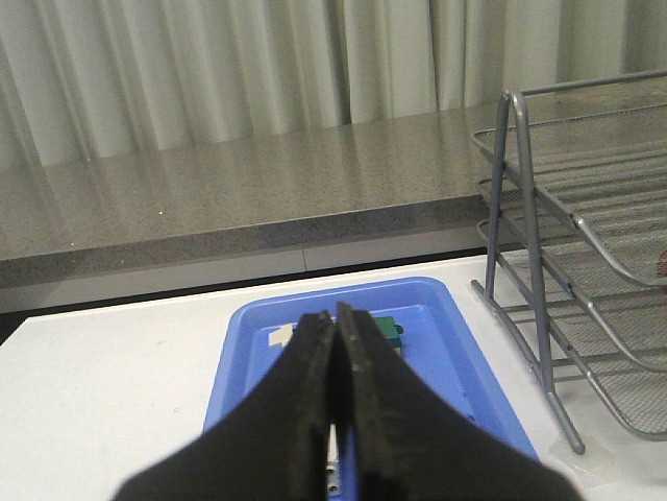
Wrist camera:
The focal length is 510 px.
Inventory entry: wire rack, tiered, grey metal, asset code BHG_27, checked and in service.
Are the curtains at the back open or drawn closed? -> Drawn closed
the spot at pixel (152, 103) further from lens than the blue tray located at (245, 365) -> Yes.
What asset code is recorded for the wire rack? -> The recorded asset code is BHG_27.
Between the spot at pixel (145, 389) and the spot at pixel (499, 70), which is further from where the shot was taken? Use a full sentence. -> In terms of distance to the camera, between the spot at pixel (499, 70) and the spot at pixel (145, 389) the larger belongs to the spot at pixel (499, 70).
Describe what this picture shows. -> A dark gripper reaches over a blue tray with small white and green items on a white table, with a tiered metal rack to the right and a speckled ledge and curtains behind.
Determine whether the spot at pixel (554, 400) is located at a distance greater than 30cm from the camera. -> Yes.
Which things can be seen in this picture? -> There is a blue tray holding a few small items, a white table, a grey metal wire rack, a stone-look ledge, pale curtains and a dark gripper.
